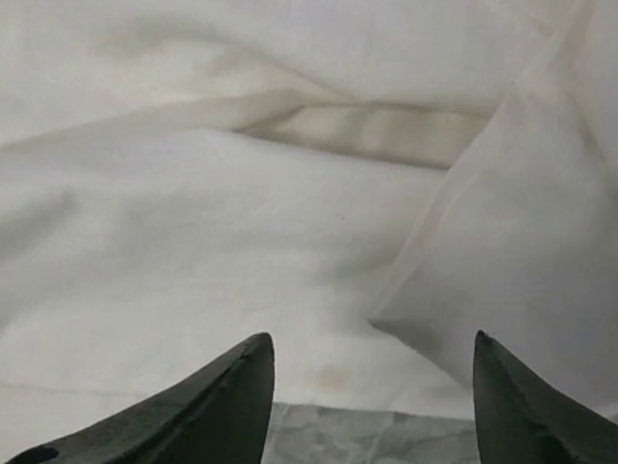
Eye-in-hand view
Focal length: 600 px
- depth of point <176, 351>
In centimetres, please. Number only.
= 20.6
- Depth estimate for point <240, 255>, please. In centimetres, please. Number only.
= 19.7
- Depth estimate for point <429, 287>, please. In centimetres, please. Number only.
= 17.3
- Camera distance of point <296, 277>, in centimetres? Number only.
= 19.5
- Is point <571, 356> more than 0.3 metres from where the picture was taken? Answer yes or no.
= no
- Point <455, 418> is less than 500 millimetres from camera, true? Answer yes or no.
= yes
